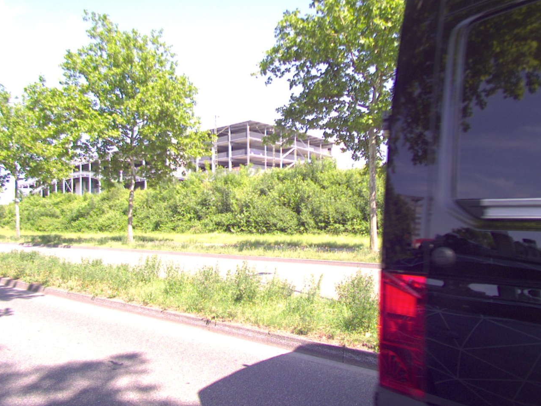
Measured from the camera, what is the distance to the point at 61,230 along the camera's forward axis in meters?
51.4

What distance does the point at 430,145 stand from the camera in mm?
1437

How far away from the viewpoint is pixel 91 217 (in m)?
49.0

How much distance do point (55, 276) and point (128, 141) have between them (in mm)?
18907

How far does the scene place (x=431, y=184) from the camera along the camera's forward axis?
4.92 ft

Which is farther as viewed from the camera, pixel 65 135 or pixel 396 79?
pixel 65 135

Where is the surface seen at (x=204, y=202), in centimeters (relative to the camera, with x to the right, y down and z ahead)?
(-616, -5, 3874)

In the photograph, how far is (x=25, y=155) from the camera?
3126cm

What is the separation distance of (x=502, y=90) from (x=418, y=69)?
0.34m

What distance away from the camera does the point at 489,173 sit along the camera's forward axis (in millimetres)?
1366

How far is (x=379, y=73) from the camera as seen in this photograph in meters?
1.62

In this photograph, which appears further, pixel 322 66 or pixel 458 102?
pixel 322 66

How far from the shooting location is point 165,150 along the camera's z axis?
23570 millimetres

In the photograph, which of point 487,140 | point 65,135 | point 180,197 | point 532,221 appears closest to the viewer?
point 532,221

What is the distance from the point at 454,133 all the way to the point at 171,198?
45.9m

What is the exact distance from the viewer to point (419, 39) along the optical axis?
1572 mm

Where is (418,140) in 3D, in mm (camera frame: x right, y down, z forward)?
(529, -216, 1558)

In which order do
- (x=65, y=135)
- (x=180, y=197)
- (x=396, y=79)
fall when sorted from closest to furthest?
(x=396, y=79), (x=65, y=135), (x=180, y=197)

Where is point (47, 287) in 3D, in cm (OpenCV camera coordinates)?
(-467, 172, 861)

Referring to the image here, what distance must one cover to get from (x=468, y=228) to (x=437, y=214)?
0.34 feet

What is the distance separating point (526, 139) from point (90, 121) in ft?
78.8

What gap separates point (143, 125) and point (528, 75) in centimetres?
2341

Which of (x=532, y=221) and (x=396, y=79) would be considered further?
(x=396, y=79)
